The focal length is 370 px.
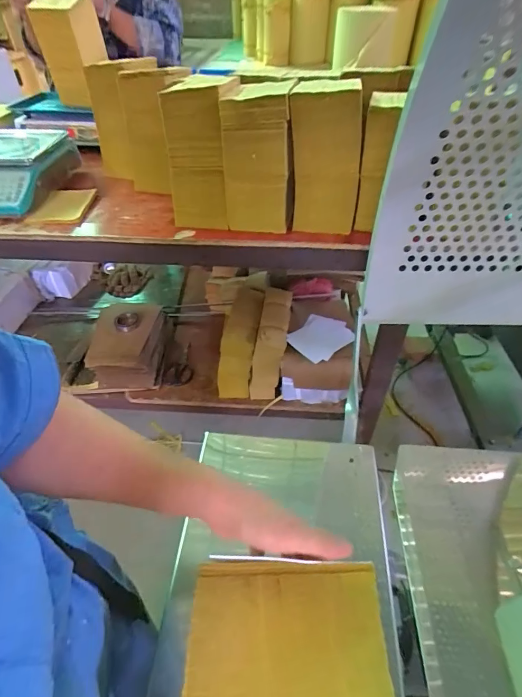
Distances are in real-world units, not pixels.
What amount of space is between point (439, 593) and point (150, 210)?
1.20m

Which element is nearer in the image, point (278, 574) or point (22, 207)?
point (278, 574)

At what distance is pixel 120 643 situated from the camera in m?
0.43

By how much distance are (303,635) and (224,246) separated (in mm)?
646

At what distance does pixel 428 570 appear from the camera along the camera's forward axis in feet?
3.30

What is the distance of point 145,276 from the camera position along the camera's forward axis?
1516mm

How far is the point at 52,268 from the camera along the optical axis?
1384 mm

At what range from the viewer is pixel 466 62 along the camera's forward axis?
38.2 centimetres

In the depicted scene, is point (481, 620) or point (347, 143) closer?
point (347, 143)

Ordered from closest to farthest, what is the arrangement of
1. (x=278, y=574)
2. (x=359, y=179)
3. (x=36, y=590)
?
(x=36, y=590)
(x=278, y=574)
(x=359, y=179)

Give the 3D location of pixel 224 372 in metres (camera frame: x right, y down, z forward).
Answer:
(-0.103, 0.067, 1.068)

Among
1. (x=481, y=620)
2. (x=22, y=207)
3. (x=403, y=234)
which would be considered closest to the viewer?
(x=403, y=234)

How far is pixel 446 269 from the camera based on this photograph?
1.963 ft

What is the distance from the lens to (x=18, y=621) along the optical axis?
0.18 metres

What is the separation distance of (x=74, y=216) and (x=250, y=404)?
64.9 centimetres

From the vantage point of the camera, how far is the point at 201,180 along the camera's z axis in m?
0.75

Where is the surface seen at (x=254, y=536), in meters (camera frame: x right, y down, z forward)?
(-0.006, 0.157, 0.314)

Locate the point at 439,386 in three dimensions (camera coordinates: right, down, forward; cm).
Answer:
(74.3, 16.0, 156.2)

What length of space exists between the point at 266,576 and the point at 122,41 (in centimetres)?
148.9

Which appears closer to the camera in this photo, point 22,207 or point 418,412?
point 22,207

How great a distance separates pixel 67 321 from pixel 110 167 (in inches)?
22.50

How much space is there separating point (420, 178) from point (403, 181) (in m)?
0.02

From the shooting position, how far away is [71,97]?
1.01m
